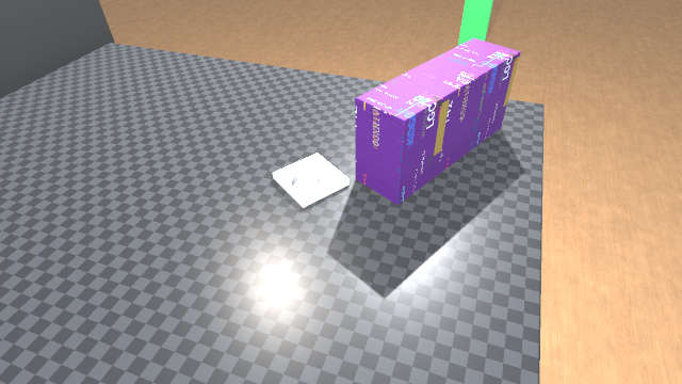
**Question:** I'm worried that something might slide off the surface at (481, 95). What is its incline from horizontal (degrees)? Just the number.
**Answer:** 90

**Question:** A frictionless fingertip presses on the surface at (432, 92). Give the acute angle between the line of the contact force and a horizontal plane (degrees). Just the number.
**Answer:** 90

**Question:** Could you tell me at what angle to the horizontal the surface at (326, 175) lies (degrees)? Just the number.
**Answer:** 0

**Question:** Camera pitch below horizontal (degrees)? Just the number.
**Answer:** 41

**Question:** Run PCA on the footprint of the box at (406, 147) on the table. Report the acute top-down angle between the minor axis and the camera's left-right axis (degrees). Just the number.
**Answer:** 47

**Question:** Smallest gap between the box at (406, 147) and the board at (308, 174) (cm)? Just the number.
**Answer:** 1.2

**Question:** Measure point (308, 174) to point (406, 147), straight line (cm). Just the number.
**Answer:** 13.9

